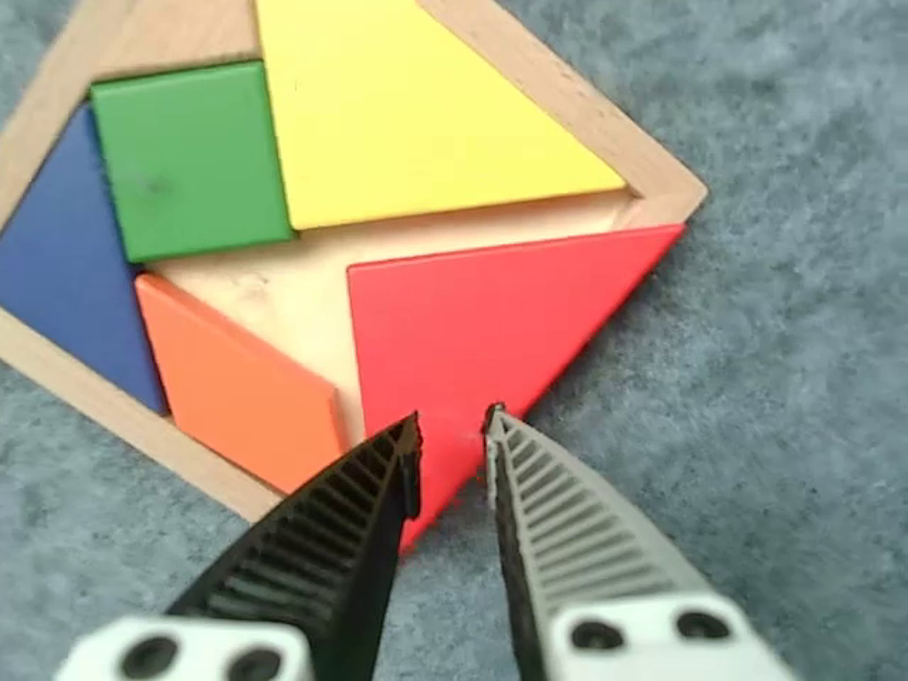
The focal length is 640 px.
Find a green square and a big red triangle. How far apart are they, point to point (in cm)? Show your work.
Green square: at (186, 158), depth ≈ 12.7 cm
Big red triangle: at (468, 319), depth ≈ 13.1 cm
Gap in the image plane ≈ 6.4 cm
Depth gap = 13.1 − 12.7 = 0.4 cm
Distance = √(gap in the image plane² + depth gap²) = √(6.4² + 0.4²) = 6.4 cm
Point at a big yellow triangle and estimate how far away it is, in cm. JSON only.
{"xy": [413, 119], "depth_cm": 12.5}
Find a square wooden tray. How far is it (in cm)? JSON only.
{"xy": [646, 162], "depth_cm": 12.7}
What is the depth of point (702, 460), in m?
0.150
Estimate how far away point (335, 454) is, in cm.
14.3
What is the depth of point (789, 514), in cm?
15.3
